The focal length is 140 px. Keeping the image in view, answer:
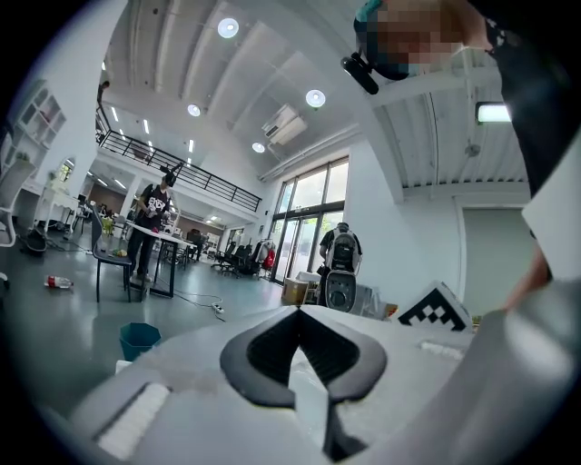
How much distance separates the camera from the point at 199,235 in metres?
4.00

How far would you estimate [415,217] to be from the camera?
76.55 inches

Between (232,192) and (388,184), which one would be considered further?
(232,192)

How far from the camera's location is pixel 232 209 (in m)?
5.54

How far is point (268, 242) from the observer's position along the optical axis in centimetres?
468.8

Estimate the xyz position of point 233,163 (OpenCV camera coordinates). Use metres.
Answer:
(-2.867, -3.387, 5.572)

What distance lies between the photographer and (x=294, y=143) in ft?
16.03

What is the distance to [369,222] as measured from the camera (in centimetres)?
254.9

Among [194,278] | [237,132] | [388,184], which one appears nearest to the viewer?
[388,184]

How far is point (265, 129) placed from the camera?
3.98m

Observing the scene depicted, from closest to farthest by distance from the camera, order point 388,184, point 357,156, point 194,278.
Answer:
point 388,184 → point 194,278 → point 357,156

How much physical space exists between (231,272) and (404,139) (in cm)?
513.3

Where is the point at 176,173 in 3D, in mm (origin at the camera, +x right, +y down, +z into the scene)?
(-4788, -2577, 4172)

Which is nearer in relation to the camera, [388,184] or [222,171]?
[388,184]

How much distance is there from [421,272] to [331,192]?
10.036 feet

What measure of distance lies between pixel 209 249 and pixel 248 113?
6.94m

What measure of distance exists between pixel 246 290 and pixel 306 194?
357.4 cm

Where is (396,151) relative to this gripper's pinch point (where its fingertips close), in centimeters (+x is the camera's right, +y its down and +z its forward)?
(139.5, -125.5, 136.1)

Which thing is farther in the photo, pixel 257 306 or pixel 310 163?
pixel 310 163

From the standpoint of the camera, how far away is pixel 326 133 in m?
4.12

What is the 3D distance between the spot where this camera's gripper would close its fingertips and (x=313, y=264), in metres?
3.62

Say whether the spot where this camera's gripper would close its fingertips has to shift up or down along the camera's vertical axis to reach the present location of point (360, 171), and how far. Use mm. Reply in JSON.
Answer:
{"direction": "up", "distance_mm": 1664}

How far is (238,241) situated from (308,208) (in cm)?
370.7

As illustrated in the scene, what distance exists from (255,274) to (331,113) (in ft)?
20.02

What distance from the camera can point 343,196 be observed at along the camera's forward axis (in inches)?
139.24

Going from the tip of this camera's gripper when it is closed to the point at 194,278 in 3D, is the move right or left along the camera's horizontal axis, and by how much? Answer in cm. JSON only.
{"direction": "left", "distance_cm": 210.3}

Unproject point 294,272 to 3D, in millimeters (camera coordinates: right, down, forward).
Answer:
(-36, 1068, 4082)
